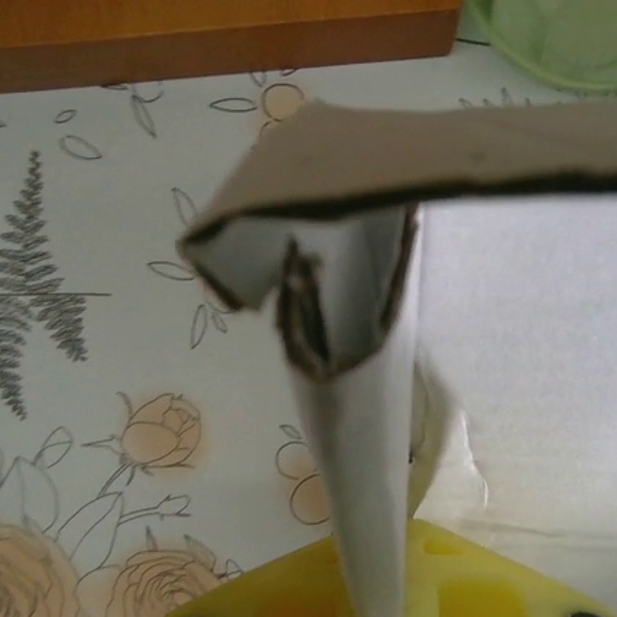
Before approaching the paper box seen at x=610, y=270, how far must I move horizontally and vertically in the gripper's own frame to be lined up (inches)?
right: 1.9 inches / up: 1.3 inches
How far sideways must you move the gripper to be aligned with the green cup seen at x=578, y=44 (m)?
right: 0.036 meters
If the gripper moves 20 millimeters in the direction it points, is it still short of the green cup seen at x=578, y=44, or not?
yes
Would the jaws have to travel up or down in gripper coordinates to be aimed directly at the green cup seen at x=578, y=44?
up
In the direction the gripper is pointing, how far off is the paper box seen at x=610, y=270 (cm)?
4.6 centimeters
